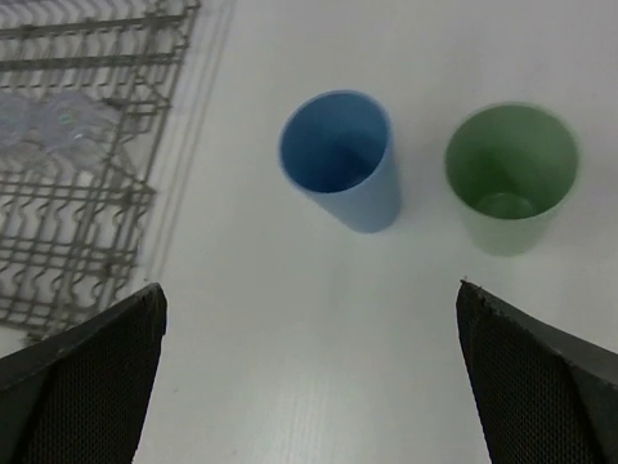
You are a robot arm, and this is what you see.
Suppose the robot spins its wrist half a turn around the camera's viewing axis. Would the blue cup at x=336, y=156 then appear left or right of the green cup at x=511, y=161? right
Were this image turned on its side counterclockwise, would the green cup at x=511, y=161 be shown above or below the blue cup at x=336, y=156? above
